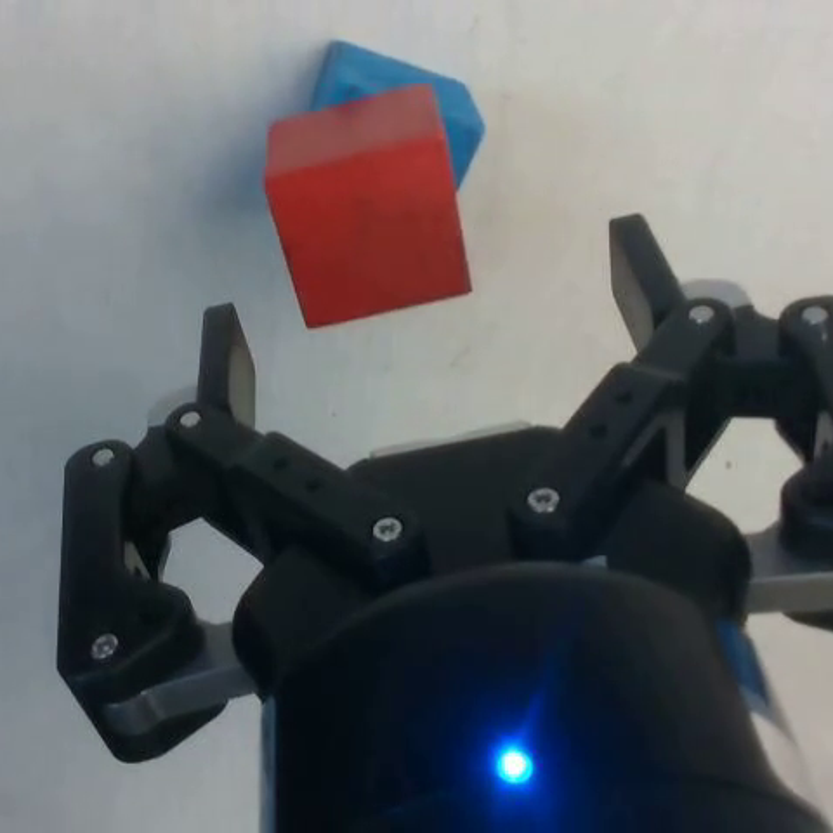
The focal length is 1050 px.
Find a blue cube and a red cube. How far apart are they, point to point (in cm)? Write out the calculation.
Blue cube: at (353, 73), depth ≈ 32.6 cm
Red cube: at (360, 186), depth ≈ 28.1 cm
Gap in the image plane ≈ 4.5 cm
Depth gap = 32.6 - 28.1 = 4.5 cm
Total distance = √(gap in the image plane² + depth gap²) = √(4.5² + 4.5²) = 6.4 cm
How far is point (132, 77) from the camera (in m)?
0.37
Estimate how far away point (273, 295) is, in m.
0.41
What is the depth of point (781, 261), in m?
0.40
